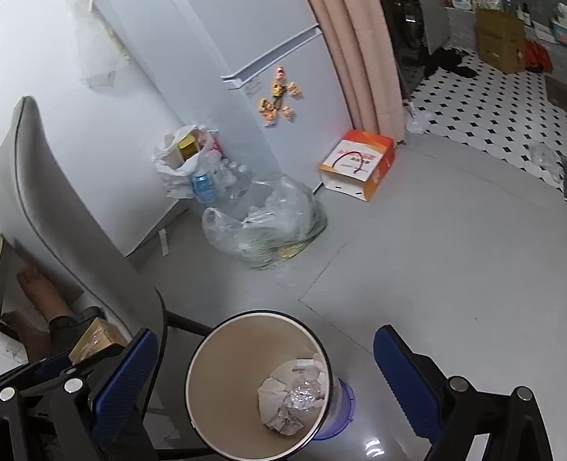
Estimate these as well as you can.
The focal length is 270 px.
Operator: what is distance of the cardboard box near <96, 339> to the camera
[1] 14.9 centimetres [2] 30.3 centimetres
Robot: [1] 14.9 centimetres
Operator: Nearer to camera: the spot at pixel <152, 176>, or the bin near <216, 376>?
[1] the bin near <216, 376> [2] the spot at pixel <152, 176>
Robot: [1] the bin near <216, 376>
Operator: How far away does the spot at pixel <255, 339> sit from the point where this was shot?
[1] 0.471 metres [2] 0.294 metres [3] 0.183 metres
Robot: [1] 0.471 metres
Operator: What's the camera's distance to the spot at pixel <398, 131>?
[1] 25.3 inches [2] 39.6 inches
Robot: [2] 39.6 inches
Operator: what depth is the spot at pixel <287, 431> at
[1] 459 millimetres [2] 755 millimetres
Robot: [1] 459 millimetres
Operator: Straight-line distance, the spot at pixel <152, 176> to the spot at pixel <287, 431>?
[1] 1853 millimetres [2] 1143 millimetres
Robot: [2] 1143 millimetres
